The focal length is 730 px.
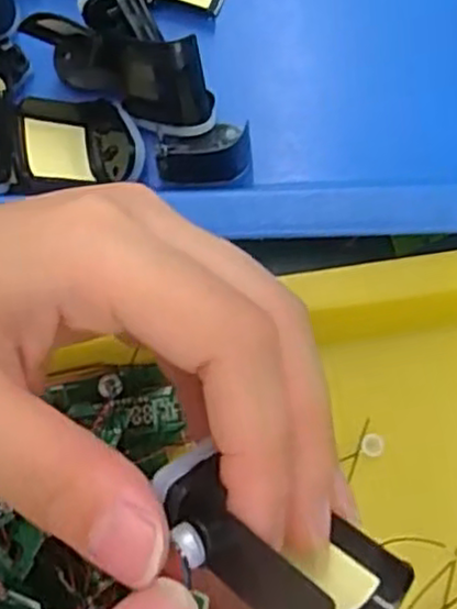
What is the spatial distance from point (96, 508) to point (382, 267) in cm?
14.5

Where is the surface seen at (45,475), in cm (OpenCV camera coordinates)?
(-3.2, 2.9, 14.0)

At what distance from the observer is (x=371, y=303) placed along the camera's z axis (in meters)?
0.250

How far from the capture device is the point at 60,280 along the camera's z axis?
141 millimetres

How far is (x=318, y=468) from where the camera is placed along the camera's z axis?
0.150 meters

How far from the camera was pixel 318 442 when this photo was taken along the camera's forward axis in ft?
0.493

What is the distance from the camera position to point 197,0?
28.5 cm

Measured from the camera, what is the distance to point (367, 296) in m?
0.250

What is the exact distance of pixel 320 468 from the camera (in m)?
0.151

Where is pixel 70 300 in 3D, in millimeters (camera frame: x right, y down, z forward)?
(-30, -2, 142)

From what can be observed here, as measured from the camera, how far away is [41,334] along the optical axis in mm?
151

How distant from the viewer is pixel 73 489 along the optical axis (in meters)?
0.139

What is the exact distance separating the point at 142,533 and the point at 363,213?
140mm

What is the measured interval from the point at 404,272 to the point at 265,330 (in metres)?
0.124

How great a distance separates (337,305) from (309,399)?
0.346 feet

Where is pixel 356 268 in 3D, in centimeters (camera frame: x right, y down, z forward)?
(4.4, -1.3, 25.2)
